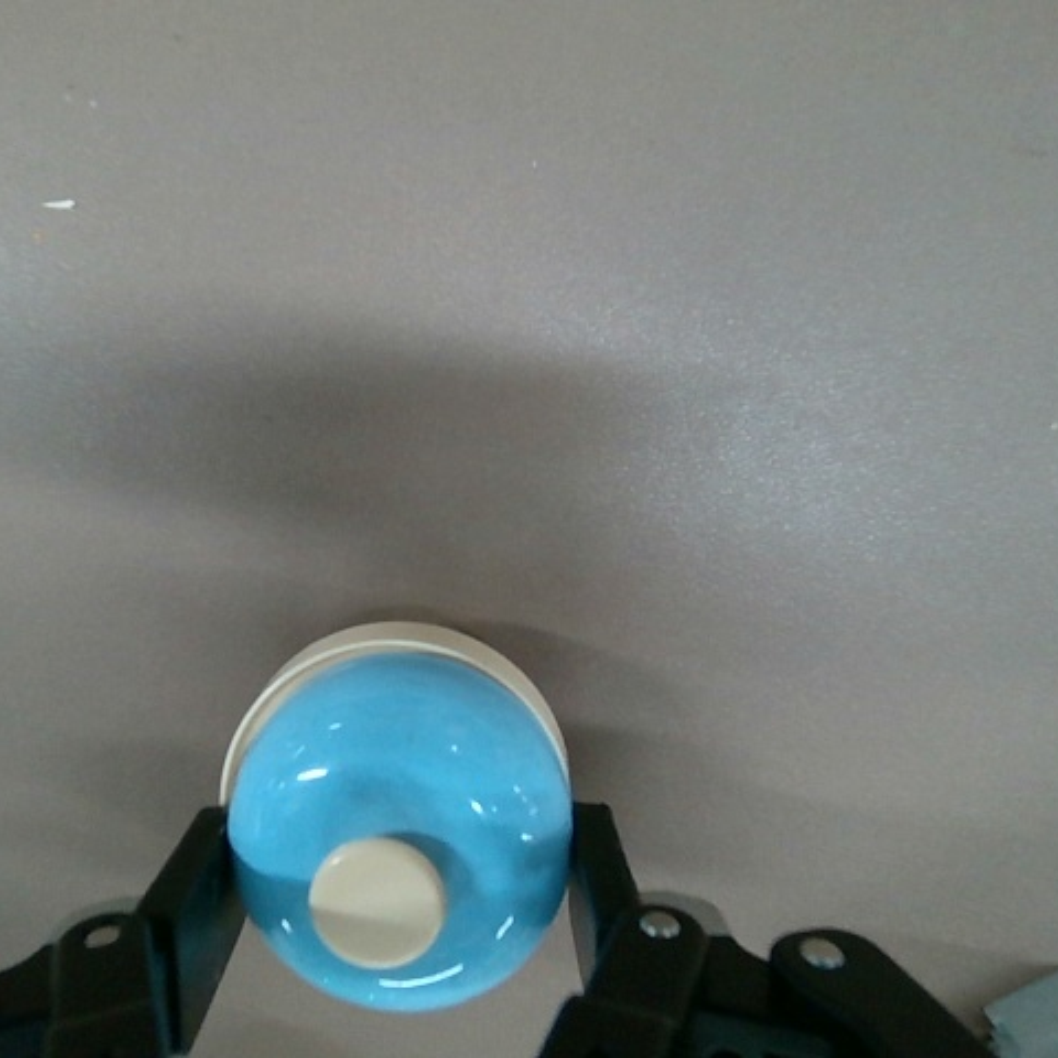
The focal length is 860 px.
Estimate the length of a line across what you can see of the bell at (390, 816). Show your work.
Physical size ~ 5.4 cm
Endpoints: (230, 816), (569, 816)
Size in the image = 569 - 230 = 339 px
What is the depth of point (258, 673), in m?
0.182
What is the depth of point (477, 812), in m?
0.126
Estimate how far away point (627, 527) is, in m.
0.171
